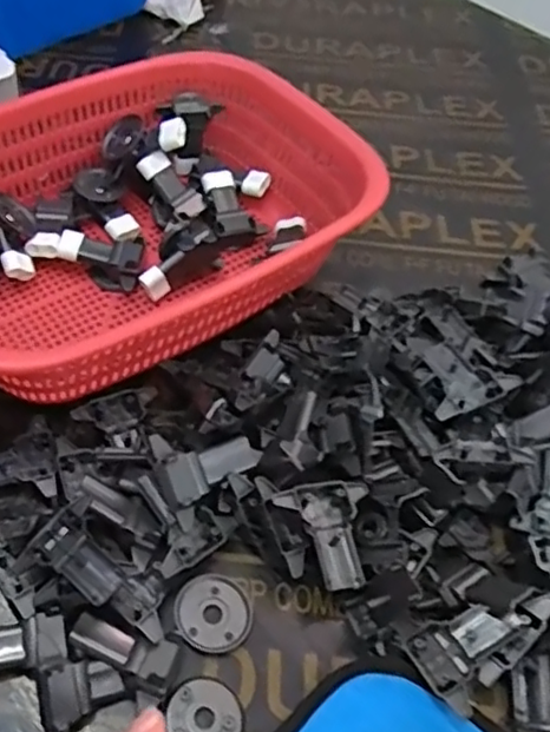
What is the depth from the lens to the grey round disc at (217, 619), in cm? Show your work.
Edge pixels: (212, 573), (212, 654)
Physical size across the view ≈ 4.6 cm
Size in pixels = 654 − 573 = 81 px
Focal length ≈ 710 px
Distance from the camera = focal length × physical size ÷ size in pixels = 710 × 4.6 ÷ 81 = 40.3 cm
